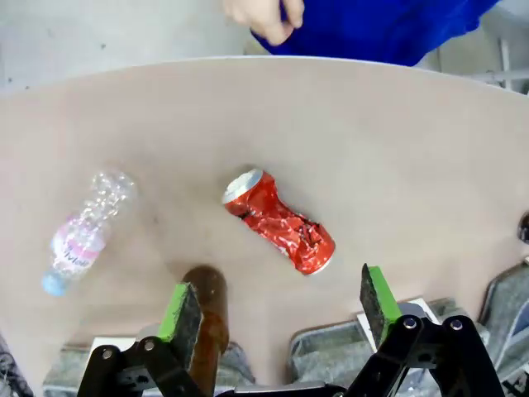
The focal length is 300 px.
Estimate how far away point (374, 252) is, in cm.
36.3
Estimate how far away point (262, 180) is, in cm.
28.6
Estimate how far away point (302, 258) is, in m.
0.300
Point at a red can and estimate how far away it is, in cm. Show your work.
Location: (250, 198)
Endpoints: (235, 179), (324, 267)
Size in the image = sqrt((324 - 235)^2 + (267 - 179)^2) = 125 px
Physical size: about 12.7 cm
Depth = focal length * physical size / size in the image = 300 * 12.7 / 125 = 30.5 cm
